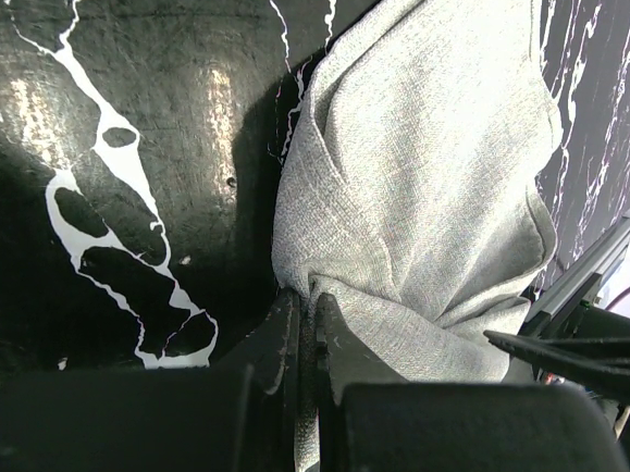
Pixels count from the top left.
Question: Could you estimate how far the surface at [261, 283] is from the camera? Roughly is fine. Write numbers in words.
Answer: fourteen centimetres

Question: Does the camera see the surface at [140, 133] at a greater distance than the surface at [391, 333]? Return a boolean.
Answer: false

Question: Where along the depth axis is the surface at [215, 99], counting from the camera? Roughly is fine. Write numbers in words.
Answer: eleven centimetres

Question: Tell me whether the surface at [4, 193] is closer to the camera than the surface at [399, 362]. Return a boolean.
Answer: true

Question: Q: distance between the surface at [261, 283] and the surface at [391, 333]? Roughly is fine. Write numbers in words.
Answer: six centimetres

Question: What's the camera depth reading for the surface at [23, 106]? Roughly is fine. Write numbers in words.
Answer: eight centimetres

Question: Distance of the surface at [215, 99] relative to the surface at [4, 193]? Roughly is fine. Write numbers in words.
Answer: five centimetres

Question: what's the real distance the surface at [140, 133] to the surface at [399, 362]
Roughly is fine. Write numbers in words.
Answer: thirteen centimetres

